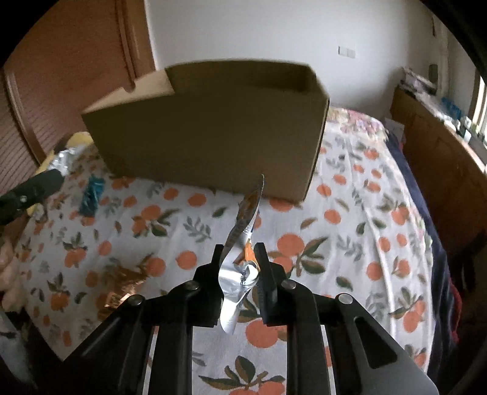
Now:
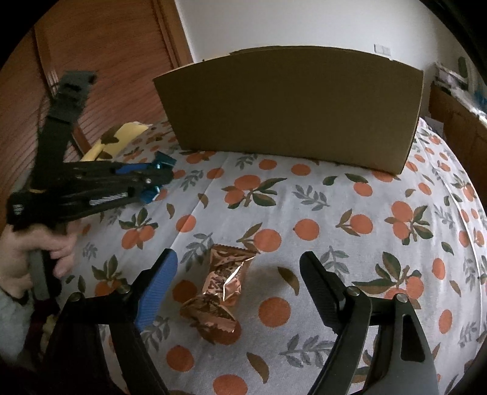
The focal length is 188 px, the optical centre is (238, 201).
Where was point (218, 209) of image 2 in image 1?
[126, 237]
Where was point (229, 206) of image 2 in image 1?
[134, 235]
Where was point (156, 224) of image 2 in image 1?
[86, 247]
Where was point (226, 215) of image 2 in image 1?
[131, 243]
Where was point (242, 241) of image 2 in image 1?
[138, 266]
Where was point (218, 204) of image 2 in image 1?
[127, 232]
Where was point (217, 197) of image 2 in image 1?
[127, 225]
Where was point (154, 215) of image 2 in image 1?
[85, 239]
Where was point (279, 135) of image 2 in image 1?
[178, 168]
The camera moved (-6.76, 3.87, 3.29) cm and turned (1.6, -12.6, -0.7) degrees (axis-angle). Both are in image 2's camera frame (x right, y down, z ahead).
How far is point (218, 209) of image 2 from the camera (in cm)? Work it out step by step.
Match in image 1: (126, 237)
Lens distortion: too large to triangulate
Depth ≈ 17.7 cm
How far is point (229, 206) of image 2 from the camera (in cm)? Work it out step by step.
Match in image 1: (134, 235)
Lens distortion: too large to triangulate
Depth ≈ 17.7 cm
